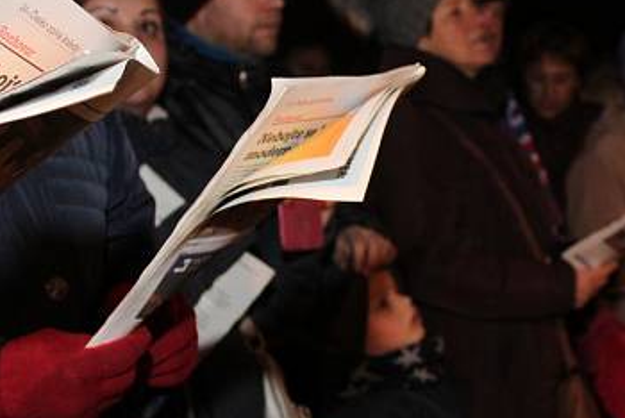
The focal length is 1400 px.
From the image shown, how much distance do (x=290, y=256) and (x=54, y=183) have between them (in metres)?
1.26

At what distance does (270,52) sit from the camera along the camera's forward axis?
13.3 feet

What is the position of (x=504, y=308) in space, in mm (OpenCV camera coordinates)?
(564, 291, 4087)

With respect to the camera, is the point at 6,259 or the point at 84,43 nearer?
the point at 84,43

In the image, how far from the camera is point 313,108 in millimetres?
1829

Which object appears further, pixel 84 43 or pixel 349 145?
pixel 349 145

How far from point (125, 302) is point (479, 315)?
7.72 feet

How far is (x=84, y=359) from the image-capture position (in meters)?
1.87

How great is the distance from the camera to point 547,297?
13.5 ft

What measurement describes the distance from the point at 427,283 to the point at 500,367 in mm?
341

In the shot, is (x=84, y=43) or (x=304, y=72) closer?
(x=84, y=43)

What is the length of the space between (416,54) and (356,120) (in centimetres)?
248

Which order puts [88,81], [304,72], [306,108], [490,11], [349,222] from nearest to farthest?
[88,81] → [306,108] → [349,222] → [490,11] → [304,72]

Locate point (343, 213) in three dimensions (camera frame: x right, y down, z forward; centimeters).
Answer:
(8, 1, 376)

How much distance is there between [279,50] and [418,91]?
3275mm

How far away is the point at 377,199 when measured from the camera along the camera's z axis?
404 centimetres

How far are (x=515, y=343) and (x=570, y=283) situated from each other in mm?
252

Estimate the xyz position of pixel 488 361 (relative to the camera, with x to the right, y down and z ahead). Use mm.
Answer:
(518, 450, 4095)

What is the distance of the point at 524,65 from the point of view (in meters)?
6.51

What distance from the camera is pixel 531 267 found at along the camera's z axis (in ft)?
13.6

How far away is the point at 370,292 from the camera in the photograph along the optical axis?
12.2 ft

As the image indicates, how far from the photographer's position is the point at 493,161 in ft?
14.1

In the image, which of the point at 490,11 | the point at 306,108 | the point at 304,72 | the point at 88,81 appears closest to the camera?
the point at 88,81
